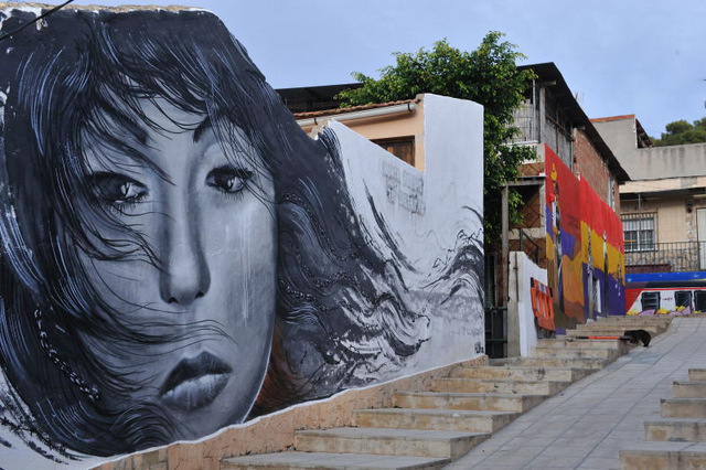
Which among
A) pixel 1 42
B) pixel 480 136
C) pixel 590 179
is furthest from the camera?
pixel 590 179

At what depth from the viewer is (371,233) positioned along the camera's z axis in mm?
10672

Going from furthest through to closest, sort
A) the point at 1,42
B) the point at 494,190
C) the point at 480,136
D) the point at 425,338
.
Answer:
1. the point at 494,190
2. the point at 480,136
3. the point at 425,338
4. the point at 1,42

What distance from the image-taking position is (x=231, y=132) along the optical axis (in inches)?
322

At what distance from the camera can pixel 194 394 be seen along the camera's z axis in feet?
24.4

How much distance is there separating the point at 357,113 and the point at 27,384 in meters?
7.84

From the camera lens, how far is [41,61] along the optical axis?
6.26 metres

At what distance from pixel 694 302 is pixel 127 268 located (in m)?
27.9

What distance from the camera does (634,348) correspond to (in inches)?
656

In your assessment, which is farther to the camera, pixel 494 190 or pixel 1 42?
pixel 494 190

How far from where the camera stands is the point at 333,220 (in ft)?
32.3

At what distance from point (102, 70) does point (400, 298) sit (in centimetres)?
561

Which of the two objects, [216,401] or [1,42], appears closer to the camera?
[1,42]

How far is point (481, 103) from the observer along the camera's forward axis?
1777 cm

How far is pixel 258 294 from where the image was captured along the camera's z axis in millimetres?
8359

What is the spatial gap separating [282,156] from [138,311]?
2.74 meters

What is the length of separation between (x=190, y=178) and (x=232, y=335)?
1.48 m

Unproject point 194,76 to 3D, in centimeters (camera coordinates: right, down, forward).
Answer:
(-140, -140, 778)

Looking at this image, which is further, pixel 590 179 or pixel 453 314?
pixel 590 179

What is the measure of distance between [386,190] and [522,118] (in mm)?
9815

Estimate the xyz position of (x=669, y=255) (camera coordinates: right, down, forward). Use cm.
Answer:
(1277, 82, 3550)

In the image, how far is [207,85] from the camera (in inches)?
313

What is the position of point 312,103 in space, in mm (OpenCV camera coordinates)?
(-1058, -3465, 23094)
